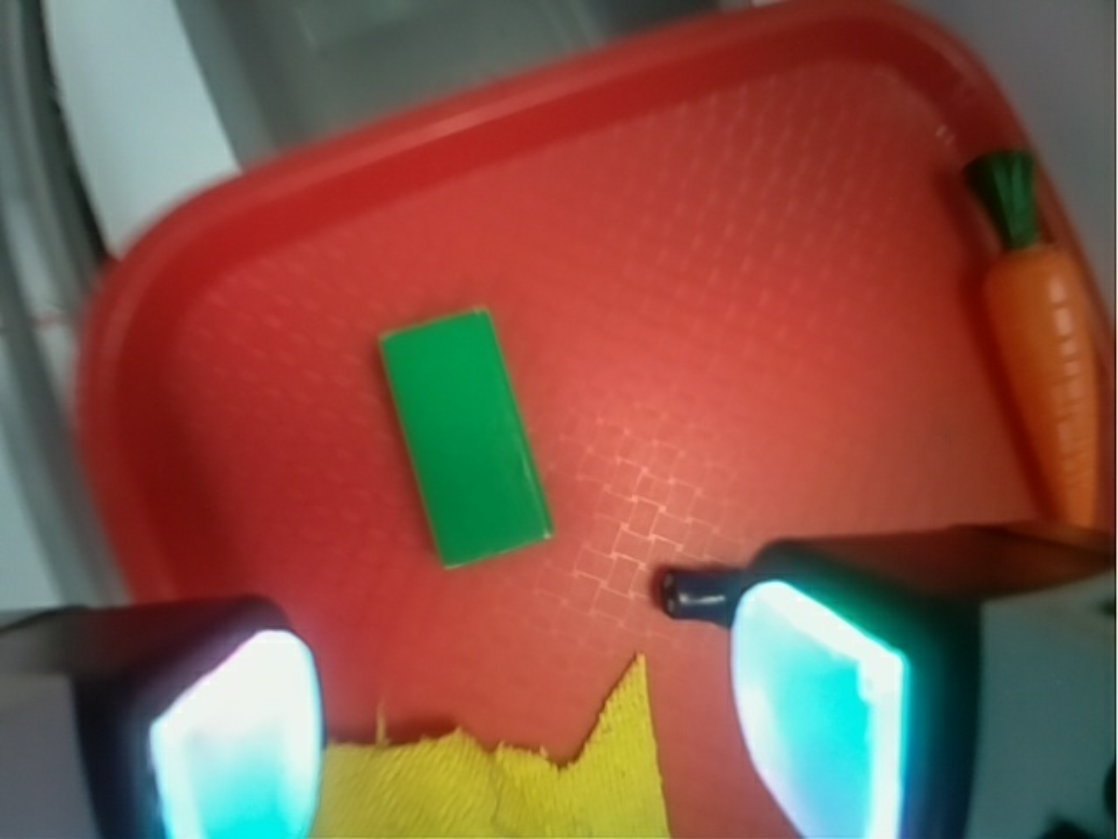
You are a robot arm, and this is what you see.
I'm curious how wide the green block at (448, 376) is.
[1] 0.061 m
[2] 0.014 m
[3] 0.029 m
[3] 0.029 m
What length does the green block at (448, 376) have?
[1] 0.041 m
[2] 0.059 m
[2] 0.059 m
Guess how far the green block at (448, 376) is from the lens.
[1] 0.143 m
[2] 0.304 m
[1] 0.143 m
